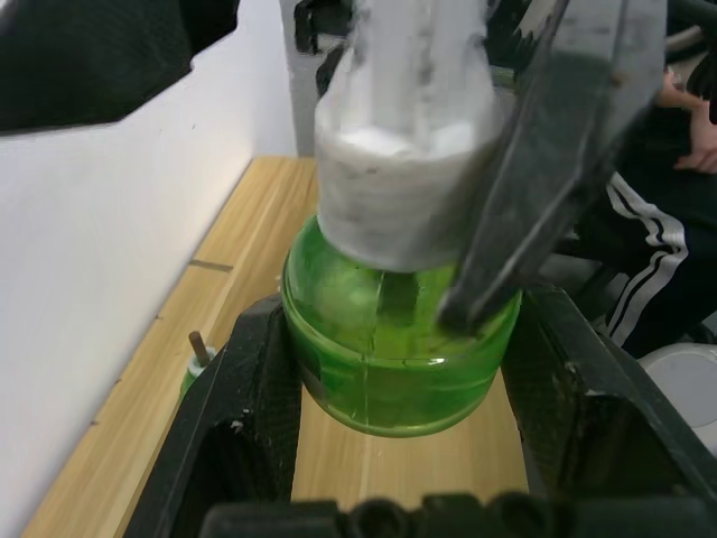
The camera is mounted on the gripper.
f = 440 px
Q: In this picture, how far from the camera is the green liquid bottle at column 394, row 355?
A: The camera is 6.7 cm from the green liquid bottle at column 394, row 355.
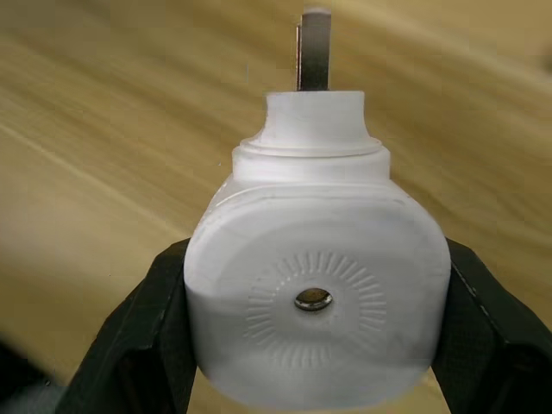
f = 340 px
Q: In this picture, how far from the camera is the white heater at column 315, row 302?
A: The camera is 7.3 cm from the white heater at column 315, row 302.
